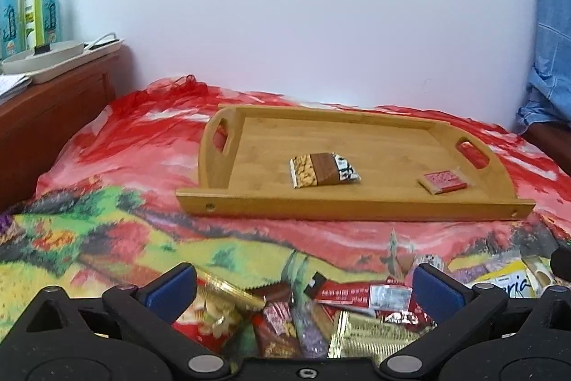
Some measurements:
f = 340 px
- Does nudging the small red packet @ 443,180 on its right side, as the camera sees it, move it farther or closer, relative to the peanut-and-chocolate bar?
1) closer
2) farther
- 1
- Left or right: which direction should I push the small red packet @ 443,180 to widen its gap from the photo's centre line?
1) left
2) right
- 2
